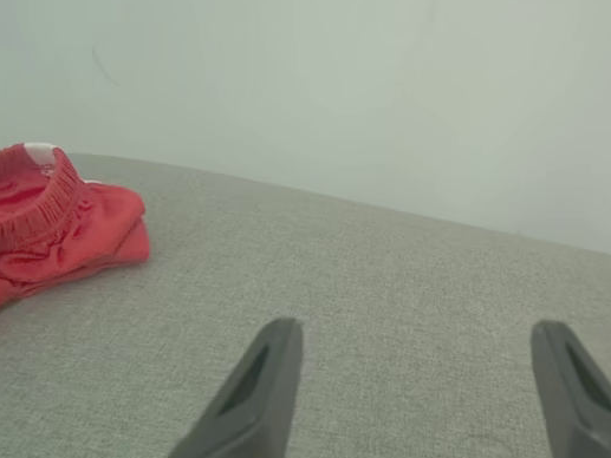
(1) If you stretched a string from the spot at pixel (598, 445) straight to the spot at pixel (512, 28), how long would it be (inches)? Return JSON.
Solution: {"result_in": 21.6}
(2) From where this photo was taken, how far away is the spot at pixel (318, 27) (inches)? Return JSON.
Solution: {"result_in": 23.1}
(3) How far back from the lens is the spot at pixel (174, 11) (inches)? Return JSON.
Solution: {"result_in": 23.9}
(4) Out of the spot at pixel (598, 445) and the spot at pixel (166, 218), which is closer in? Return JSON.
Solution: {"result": "spot at pixel (598, 445)"}
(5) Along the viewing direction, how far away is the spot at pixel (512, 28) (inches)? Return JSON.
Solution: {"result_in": 21.6}
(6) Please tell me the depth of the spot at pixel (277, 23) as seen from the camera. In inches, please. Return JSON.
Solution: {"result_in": 23.3}
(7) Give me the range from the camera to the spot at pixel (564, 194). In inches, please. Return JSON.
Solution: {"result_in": 23.2}
